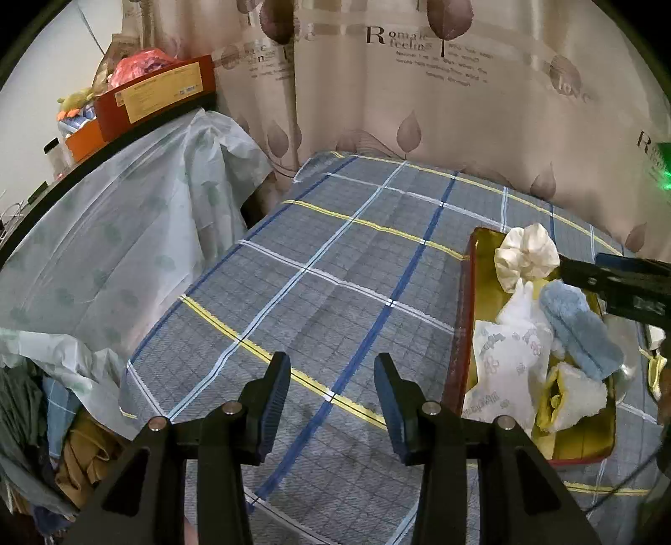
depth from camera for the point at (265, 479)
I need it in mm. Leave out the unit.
153

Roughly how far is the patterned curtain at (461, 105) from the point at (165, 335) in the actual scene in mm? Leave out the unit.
573

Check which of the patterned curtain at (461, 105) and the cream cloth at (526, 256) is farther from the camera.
patterned curtain

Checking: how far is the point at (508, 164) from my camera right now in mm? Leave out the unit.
356

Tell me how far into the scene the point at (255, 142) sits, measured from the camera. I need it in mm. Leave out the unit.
636

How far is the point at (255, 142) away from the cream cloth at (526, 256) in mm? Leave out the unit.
716

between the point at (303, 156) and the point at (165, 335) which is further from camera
point at (303, 156)

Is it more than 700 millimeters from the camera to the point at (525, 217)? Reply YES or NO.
NO

